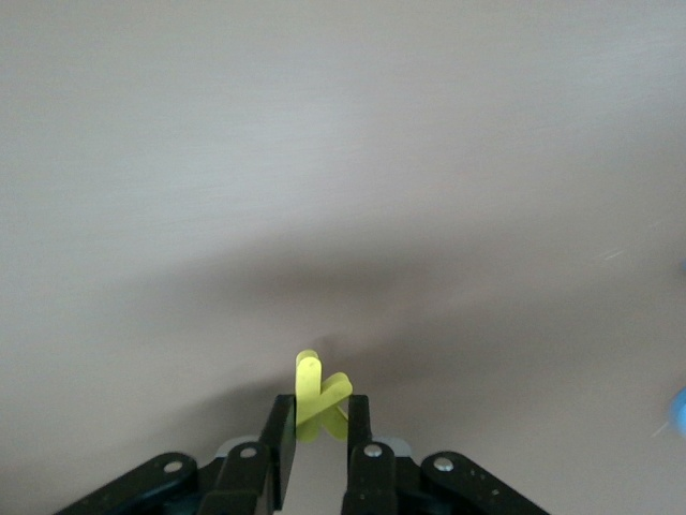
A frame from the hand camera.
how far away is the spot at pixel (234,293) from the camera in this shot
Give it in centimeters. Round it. 18 centimeters.
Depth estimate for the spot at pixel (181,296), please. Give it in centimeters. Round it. 18 centimeters.
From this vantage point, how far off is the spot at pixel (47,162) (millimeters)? 170 millimeters.
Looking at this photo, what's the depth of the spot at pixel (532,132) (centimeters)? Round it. 19 centimeters.
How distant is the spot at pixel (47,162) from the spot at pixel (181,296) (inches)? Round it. 3 inches.
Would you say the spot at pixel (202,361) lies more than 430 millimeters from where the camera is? No.
